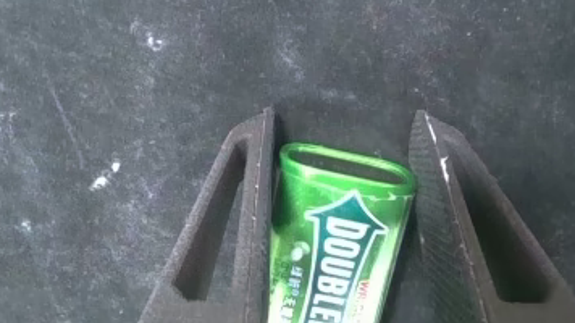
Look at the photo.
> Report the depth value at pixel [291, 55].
It's about 4.3in away.
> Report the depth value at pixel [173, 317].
It's about 2.9in away.
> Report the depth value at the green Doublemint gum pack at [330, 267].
It's about 4.4in away.
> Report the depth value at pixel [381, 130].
It's about 4.4in away.
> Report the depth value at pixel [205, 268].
It's about 3.4in away.
